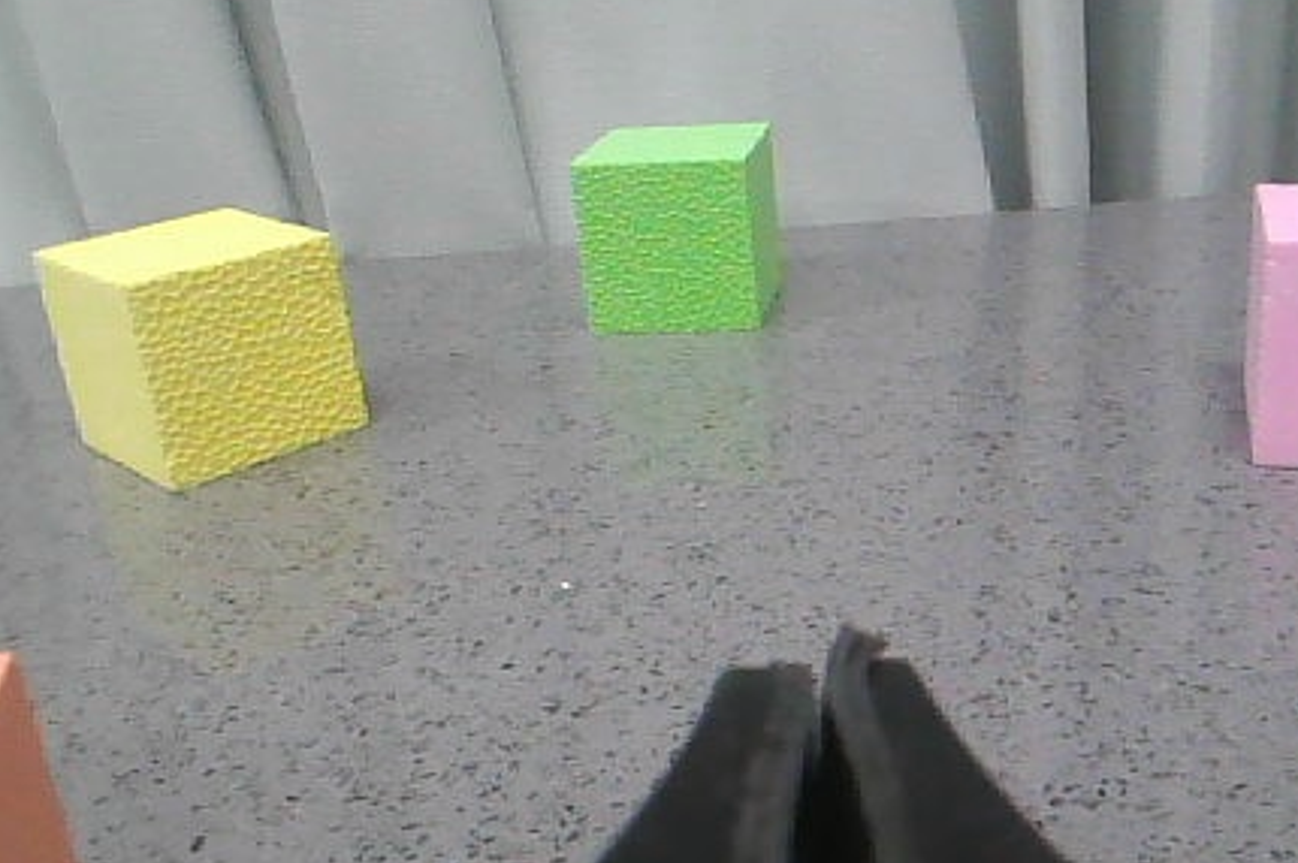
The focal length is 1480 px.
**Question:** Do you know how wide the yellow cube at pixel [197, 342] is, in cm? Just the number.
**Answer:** 8.7

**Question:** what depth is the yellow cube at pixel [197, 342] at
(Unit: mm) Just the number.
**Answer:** 402

